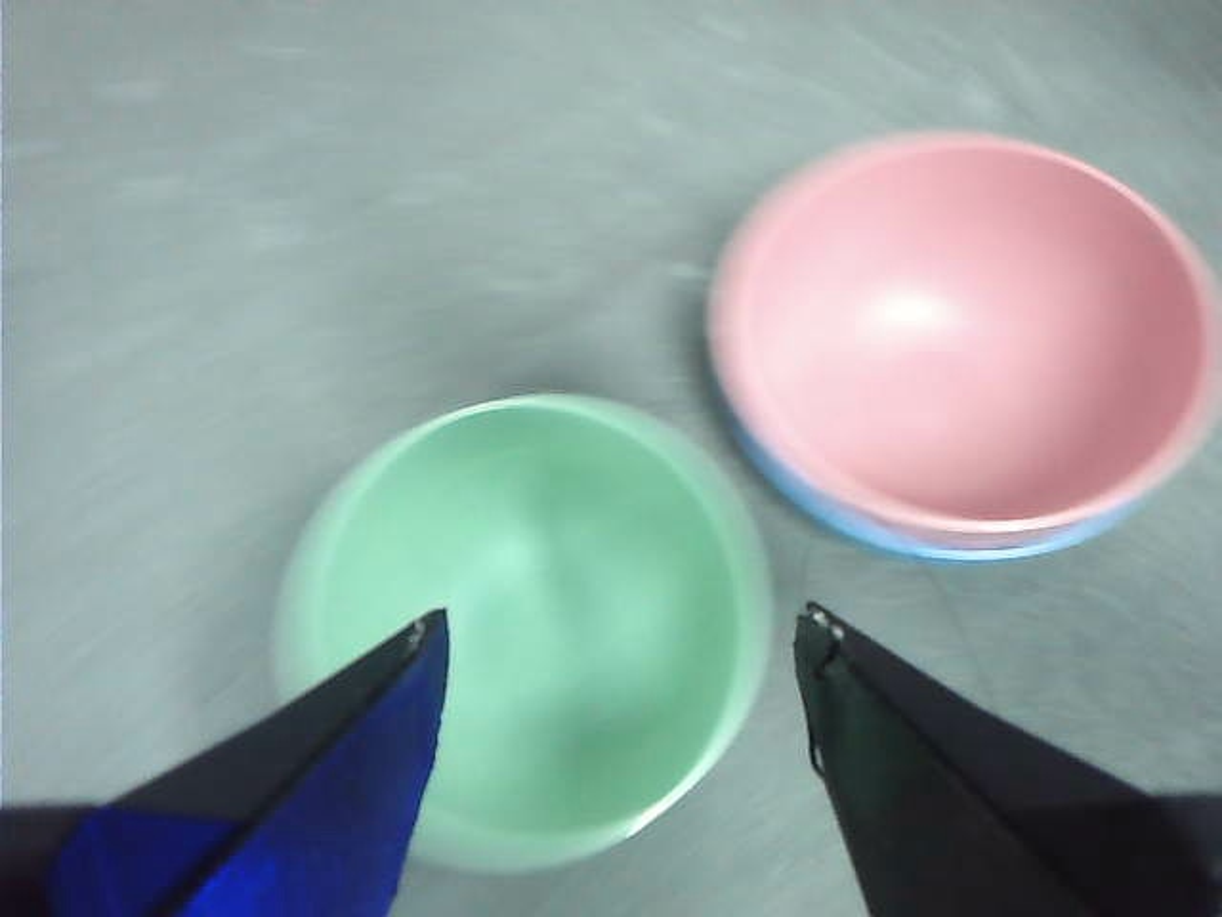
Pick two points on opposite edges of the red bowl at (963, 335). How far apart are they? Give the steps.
Actual span ≈ 15.7 cm
Edge pixels: (965, 134), (965, 560)
Span in pixels = 560 − 134 = 426 px
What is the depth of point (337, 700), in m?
0.084
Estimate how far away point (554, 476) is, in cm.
33.5
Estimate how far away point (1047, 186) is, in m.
0.322
